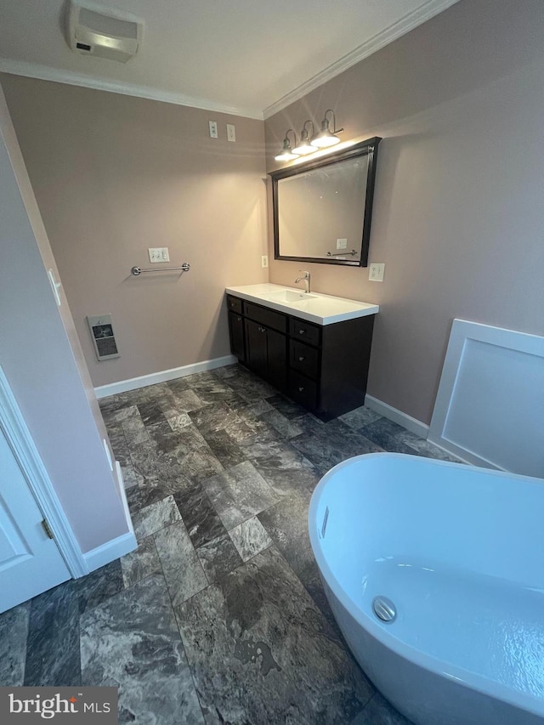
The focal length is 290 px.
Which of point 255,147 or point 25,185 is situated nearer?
point 25,185

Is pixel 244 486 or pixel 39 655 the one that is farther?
pixel 244 486

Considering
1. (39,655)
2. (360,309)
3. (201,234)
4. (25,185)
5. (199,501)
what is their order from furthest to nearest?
1. (201,234)
2. (360,309)
3. (199,501)
4. (25,185)
5. (39,655)

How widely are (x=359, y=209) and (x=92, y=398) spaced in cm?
207

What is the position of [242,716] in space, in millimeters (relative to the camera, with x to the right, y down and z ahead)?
(-89, 1071, 885)

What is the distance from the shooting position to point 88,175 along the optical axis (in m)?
2.22

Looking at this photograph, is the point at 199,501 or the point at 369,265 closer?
the point at 199,501

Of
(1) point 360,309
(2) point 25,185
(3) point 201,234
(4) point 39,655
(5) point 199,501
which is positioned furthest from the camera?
(3) point 201,234

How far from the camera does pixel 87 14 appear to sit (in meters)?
1.47

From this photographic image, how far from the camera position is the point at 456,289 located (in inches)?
66.3

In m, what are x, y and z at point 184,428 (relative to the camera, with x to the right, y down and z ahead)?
(-0.68, 0.51, 2.28)

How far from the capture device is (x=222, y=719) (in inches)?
34.7

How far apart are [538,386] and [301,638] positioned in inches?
61.2

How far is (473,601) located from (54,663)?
156cm

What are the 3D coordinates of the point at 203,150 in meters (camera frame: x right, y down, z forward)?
(-0.60, -1.87, 2.59)

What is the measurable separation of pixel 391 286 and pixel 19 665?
99.9 inches

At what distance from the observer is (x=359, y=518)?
1.29 metres

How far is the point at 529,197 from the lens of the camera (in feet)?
4.37

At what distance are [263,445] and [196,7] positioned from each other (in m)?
2.45

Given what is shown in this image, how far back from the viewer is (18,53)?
177 centimetres

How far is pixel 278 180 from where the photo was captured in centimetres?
277

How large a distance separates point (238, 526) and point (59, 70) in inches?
121

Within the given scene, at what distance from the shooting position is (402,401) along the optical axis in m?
2.17
